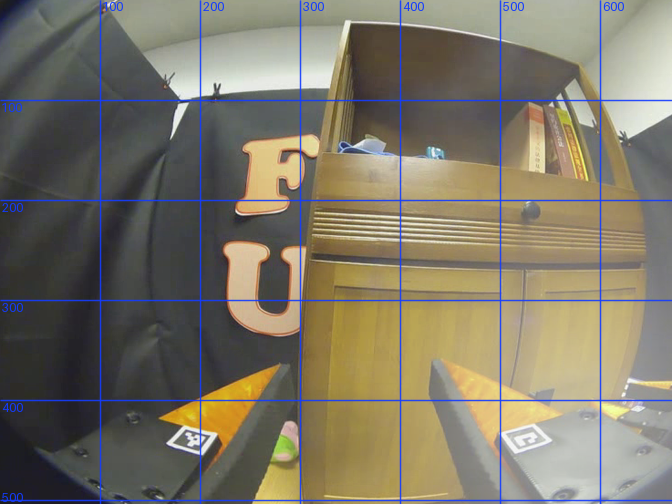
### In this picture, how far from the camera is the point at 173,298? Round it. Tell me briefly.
Roughly 33 inches.

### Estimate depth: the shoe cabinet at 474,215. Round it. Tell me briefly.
13 inches or so.

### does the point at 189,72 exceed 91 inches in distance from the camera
nope

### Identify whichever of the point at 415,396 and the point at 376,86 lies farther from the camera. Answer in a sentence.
The point at 376,86 is the farther one.

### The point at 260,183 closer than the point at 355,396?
nope

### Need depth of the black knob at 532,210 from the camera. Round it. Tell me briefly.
About 12 inches.

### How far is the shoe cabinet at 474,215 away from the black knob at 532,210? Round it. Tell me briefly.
Roughly 3 inches in a straight line.

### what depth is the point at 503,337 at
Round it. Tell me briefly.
Estimated at 13 inches.

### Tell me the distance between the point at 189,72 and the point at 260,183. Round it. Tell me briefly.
Looks like 42 inches.

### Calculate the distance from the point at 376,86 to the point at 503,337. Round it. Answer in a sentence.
The distance is about 31 inches.

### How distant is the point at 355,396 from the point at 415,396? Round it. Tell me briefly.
Somewhere around 3 inches.

